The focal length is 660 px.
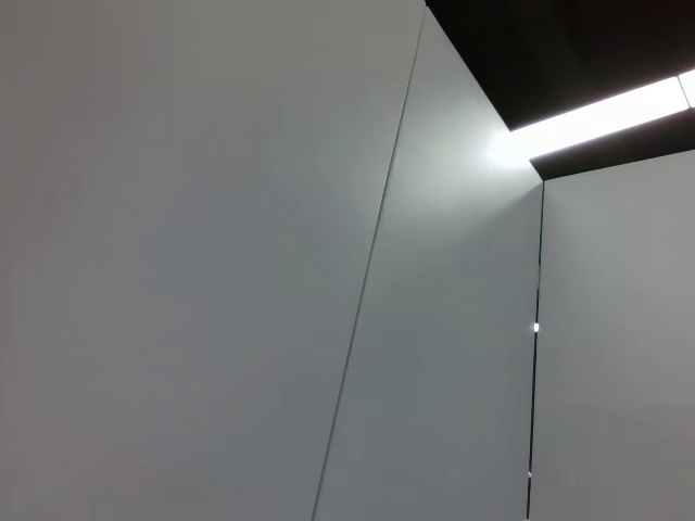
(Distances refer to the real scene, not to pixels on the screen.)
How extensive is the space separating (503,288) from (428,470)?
33.0cm

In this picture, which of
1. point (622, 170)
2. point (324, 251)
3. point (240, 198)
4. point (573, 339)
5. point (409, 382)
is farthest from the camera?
point (622, 170)

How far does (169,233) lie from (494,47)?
2364mm

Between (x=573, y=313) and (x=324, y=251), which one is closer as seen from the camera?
(x=324, y=251)

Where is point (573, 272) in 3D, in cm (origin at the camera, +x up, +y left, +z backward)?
(-1.5, -35.6, -101.3)

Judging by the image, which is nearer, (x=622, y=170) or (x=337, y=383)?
(x=337, y=383)

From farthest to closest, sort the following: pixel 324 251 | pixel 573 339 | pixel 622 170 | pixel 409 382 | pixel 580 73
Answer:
pixel 580 73, pixel 622 170, pixel 573 339, pixel 409 382, pixel 324 251

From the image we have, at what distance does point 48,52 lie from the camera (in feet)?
1.364

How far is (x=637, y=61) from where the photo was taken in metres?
2.443

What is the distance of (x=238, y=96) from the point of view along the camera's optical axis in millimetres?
547

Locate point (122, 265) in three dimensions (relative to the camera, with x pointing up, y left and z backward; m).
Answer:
(-0.001, 0.141, -0.429)

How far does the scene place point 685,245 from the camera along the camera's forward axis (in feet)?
3.003

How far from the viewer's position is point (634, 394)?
0.846 m

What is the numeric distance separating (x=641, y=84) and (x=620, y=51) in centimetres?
20.9

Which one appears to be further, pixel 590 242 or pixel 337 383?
pixel 590 242

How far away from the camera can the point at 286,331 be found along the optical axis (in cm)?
54.2

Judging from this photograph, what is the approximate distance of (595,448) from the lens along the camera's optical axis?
83.8cm

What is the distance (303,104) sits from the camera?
61.7cm

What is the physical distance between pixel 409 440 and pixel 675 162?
647 mm

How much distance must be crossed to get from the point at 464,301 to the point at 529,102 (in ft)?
7.508

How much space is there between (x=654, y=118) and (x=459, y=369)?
2240 millimetres

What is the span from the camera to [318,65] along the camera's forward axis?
2.126 feet

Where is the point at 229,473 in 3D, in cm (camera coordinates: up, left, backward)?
(-14.9, 7.8, -46.9)
